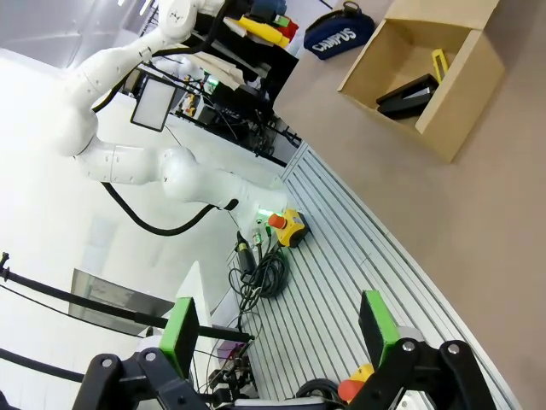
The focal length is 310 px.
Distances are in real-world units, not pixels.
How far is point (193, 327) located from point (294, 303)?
699mm

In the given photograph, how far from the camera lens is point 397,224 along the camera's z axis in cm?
44.6

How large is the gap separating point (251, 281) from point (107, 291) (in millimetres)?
453

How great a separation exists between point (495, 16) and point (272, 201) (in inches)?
30.11

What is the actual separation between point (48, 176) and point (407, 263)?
2.04m

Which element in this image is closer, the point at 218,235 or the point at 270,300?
the point at 270,300

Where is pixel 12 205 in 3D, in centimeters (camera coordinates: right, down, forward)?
(-181.8, -4.7, 160.6)

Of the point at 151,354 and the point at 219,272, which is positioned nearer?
the point at 151,354

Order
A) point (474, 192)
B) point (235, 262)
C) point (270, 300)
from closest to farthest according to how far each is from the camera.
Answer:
point (474, 192)
point (270, 300)
point (235, 262)

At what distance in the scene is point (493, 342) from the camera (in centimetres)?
26.4

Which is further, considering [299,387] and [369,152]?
[299,387]

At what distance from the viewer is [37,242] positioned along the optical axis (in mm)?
1799

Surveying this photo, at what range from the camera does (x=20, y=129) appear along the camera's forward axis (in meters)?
1.41

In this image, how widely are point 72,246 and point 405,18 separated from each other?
7.593 feet

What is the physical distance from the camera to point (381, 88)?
54.9 centimetres

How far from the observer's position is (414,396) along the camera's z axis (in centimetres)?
43.0

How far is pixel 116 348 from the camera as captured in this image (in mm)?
1576

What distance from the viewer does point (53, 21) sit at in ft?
6.75

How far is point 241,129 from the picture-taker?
10.446 feet

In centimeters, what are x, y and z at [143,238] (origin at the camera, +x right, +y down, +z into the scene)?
(-91.9, 18.8, 206.1)

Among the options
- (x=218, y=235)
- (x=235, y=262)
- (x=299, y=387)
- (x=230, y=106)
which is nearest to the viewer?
(x=299, y=387)

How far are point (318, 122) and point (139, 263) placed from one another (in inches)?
75.00

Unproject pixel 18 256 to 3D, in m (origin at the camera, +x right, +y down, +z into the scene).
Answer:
(-1.978, 0.344, 1.799)
